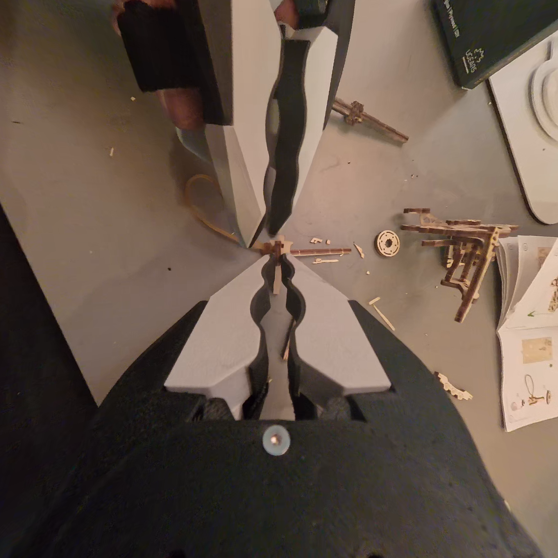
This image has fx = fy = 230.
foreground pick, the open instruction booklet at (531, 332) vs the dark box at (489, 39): dark box
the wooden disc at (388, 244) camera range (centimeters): 18.7
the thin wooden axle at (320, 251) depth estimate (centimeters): 16.7
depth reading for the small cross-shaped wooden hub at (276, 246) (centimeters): 15.4
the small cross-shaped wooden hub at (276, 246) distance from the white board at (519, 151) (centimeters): 26.8
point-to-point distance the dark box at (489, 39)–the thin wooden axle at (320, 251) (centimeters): 21.7
